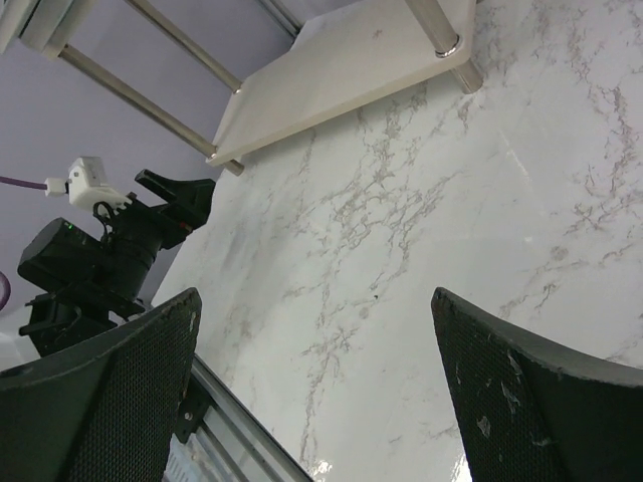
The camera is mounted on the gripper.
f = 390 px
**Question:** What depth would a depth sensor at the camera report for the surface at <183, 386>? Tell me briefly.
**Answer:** About 13.0 cm.

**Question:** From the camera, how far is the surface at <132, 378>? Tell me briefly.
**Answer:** Close to 9.4 cm.

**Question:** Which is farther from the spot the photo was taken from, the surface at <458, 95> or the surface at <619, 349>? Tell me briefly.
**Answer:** Probably the surface at <458, 95>.

